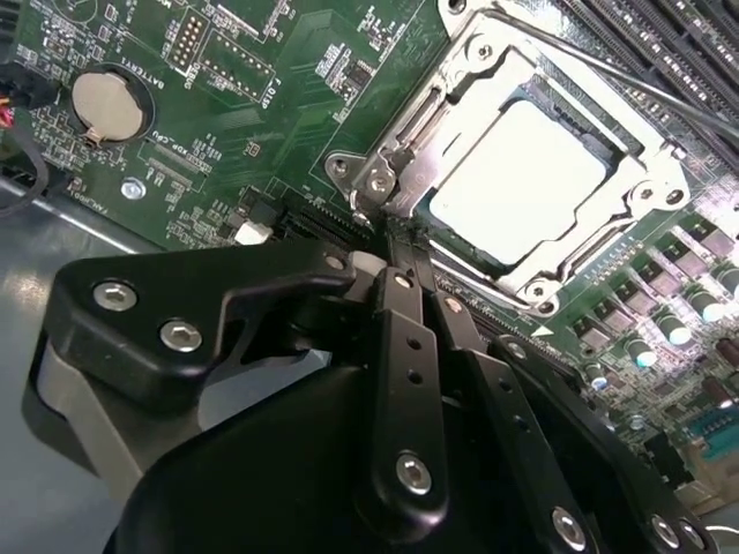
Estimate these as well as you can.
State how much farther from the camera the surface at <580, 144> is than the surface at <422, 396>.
5.4 centimetres

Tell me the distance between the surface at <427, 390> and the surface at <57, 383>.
6.0 centimetres

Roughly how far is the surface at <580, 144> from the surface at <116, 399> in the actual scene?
13.1 centimetres

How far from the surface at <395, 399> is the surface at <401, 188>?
8.2 centimetres

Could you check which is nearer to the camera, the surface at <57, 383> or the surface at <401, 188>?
the surface at <57, 383>

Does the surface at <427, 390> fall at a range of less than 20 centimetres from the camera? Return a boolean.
true

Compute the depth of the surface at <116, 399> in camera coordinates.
6.7 centimetres

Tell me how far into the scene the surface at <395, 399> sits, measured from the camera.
7.4 centimetres

